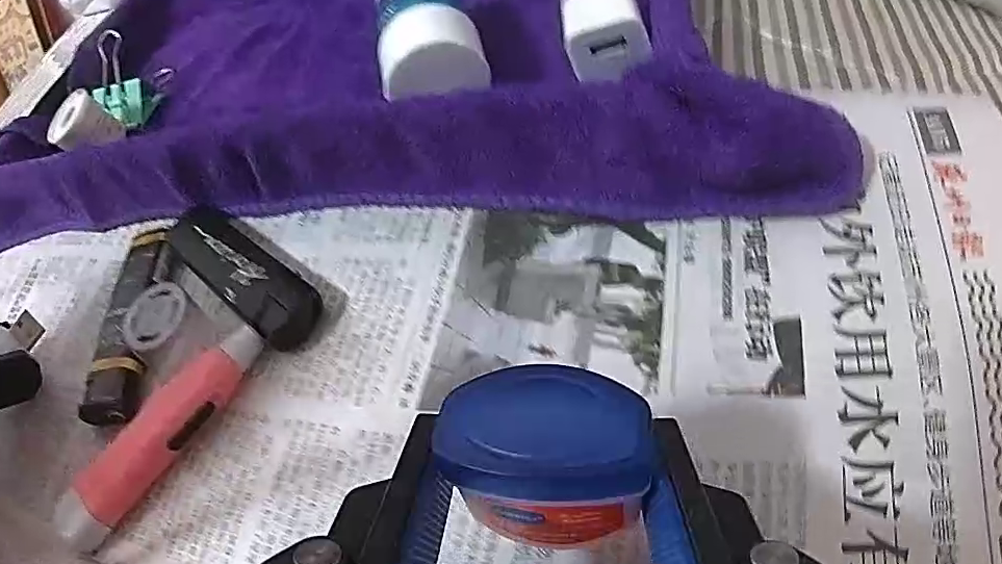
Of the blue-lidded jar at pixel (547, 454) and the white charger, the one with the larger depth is the white charger.
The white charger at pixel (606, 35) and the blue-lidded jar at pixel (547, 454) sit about 14.5 cm from each other.
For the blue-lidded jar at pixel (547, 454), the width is 3.7 cm.
